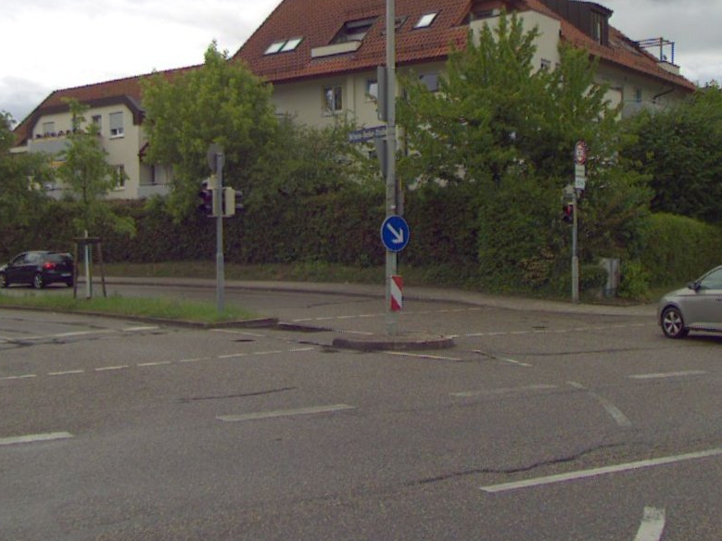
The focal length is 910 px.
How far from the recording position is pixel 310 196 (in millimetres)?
34159

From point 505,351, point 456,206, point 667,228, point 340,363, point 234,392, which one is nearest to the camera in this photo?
point 234,392

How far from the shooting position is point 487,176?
28.1 m

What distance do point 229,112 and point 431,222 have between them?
10136 mm

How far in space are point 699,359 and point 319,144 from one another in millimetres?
24537

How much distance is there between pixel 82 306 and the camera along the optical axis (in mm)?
22471

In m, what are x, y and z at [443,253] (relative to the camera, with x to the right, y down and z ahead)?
(2.57, -0.55, 29.88)

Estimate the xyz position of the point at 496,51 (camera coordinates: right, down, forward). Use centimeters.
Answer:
(432, -684, 3011)

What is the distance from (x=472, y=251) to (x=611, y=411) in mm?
20732

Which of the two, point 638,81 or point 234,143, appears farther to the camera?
point 638,81

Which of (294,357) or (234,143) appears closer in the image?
(294,357)

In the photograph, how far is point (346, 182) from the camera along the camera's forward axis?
32.8m

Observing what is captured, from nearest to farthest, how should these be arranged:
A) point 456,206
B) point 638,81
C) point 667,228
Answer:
1. point 456,206
2. point 667,228
3. point 638,81

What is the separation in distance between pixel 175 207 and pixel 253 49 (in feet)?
36.8

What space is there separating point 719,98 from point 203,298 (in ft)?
105

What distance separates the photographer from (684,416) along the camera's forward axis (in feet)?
29.0

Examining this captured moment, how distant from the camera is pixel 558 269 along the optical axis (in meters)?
27.1

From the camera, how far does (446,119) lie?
1243 inches

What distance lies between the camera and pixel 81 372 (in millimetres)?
11024

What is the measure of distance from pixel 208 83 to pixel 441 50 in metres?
9.90

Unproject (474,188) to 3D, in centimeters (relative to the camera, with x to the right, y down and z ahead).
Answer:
(343, -247, 2884)

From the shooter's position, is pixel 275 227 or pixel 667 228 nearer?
pixel 667 228

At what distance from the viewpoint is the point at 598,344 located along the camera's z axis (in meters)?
15.1
